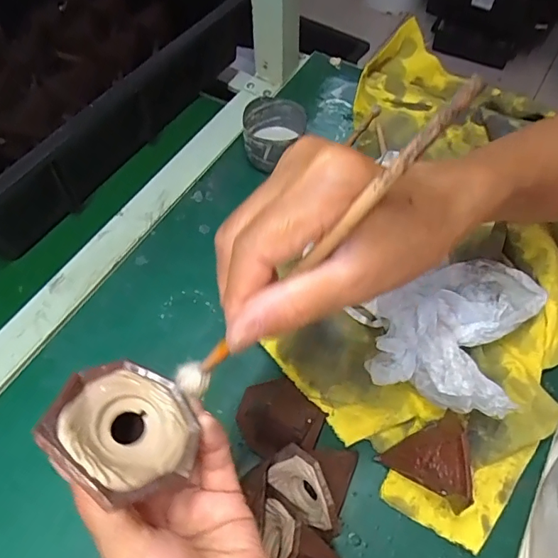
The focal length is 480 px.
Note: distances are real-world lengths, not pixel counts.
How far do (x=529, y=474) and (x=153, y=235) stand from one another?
0.39m

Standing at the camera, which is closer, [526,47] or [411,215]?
[411,215]

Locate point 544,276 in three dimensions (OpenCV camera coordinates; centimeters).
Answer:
(22.3, -0.2, 40.1)

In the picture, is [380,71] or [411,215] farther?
[380,71]

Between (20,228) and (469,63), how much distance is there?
2.02 m

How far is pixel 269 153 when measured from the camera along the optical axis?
0.49 metres

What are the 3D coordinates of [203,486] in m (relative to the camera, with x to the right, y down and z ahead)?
(-0.038, 0.105, 0.242)

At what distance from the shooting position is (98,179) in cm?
51.8

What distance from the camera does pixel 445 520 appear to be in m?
0.34

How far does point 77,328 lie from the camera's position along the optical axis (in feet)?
1.40

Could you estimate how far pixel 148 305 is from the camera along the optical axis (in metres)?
0.44

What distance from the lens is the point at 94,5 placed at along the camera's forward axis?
25.59 inches

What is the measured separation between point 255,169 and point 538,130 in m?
0.30

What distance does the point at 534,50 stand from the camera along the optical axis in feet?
6.31

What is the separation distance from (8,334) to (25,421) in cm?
8.7

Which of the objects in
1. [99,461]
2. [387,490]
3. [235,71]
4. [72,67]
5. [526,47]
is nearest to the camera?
[99,461]

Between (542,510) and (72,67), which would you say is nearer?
(542,510)

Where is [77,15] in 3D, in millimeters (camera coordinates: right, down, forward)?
(-270, -353, 641)

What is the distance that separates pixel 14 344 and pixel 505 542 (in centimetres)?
41.6

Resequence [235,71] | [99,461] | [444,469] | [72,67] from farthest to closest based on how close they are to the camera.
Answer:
[235,71]
[72,67]
[444,469]
[99,461]

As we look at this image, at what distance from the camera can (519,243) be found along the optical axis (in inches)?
16.72

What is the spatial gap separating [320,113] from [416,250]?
1.384ft

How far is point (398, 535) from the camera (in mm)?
339
